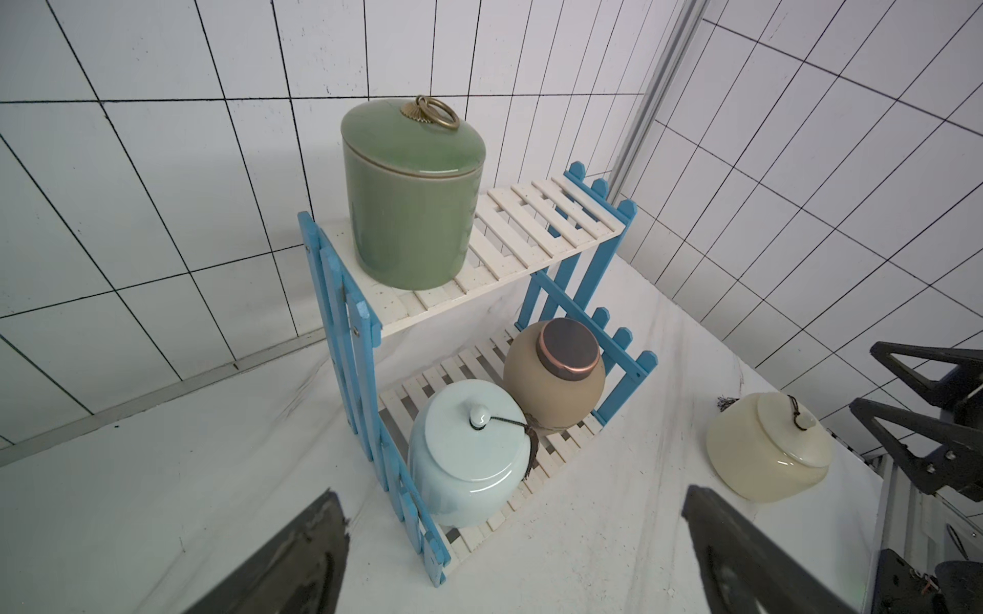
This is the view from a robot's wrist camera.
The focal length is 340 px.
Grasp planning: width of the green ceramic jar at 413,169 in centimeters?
7.5 centimetres
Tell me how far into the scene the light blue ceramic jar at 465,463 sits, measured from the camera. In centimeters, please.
30.5 centimetres
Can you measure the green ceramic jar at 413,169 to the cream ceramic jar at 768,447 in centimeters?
51.8 centimetres
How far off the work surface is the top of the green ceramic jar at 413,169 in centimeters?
36.1 centimetres
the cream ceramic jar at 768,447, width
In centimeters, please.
14.0 centimetres
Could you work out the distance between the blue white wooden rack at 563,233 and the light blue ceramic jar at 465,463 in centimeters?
21.6 centimetres
